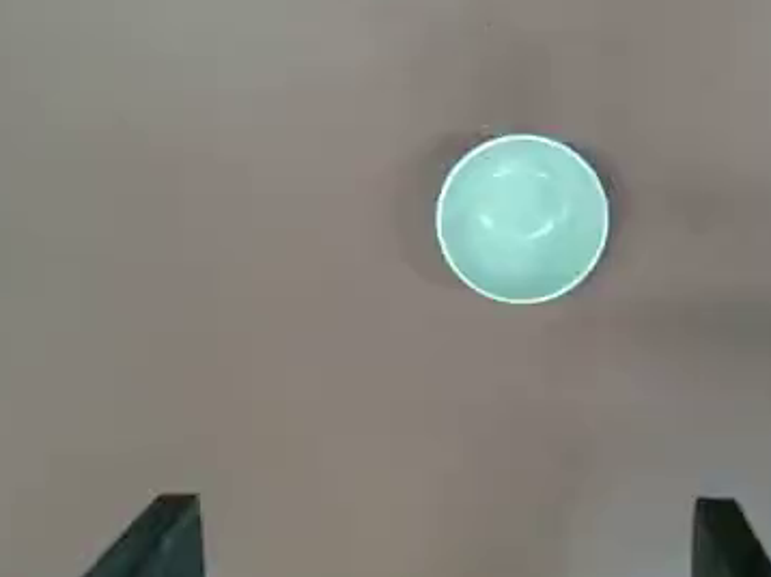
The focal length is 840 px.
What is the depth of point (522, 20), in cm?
61.2
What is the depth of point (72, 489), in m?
0.684
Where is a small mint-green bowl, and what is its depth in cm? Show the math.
Position in the image: (522, 214)
Endpoints: (436, 219), (610, 219)
Apparent size = 610 - 436 = 174 px
Real size ~ 12.5 cm
Depth = focal length * real size / apparent size = 840 * 12.5 / 174 = 60.3 cm
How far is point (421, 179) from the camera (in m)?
0.635
